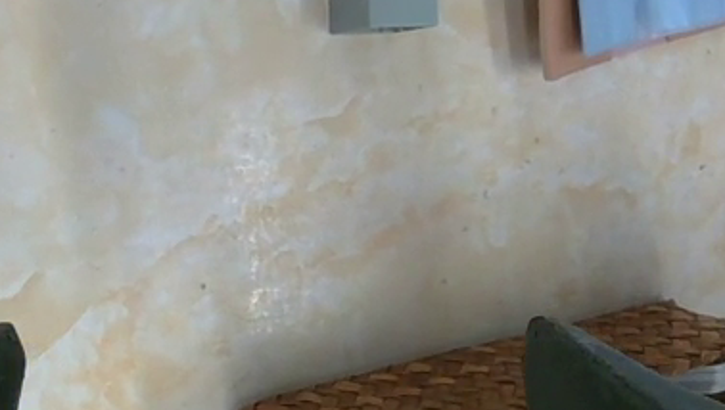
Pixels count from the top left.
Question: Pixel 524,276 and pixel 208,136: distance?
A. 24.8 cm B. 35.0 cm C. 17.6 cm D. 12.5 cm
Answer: C

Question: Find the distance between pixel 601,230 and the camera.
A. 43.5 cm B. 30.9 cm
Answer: A

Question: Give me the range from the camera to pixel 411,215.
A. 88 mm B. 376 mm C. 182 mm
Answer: B

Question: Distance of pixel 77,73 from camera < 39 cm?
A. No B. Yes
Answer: B

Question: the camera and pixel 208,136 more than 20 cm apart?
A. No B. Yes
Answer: B

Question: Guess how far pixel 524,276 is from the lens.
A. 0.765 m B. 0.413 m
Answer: B

